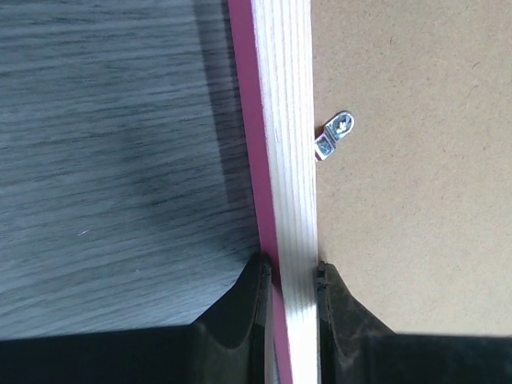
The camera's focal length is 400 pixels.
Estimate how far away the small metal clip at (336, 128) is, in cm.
12.8
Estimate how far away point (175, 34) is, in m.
0.100
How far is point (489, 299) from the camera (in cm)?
24.4
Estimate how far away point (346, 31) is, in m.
0.115
